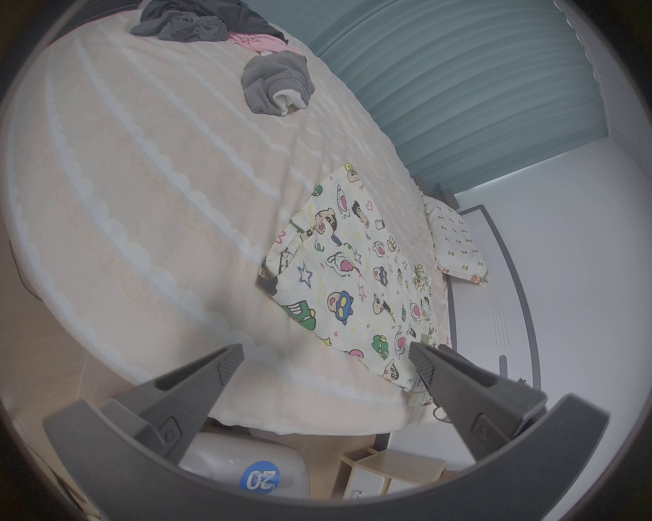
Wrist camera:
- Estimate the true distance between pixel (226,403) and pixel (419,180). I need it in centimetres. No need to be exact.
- About 187 cm
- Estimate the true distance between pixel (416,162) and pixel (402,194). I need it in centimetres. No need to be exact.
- About 97 cm
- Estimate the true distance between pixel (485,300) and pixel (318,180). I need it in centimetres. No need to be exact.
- About 111 cm
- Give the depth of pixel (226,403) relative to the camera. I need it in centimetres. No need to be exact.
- About 12 cm
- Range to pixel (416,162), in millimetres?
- About 1347 mm
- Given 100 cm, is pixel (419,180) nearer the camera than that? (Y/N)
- N
